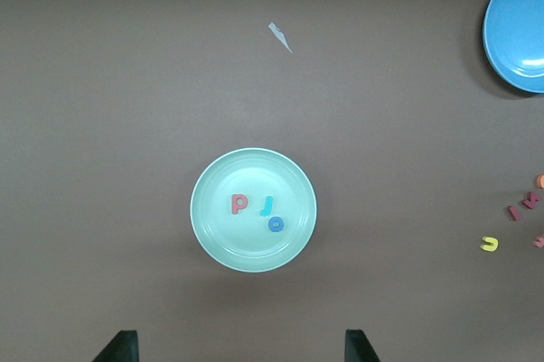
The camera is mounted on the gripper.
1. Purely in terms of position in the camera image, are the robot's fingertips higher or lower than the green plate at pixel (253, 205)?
lower
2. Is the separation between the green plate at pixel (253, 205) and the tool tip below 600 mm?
yes
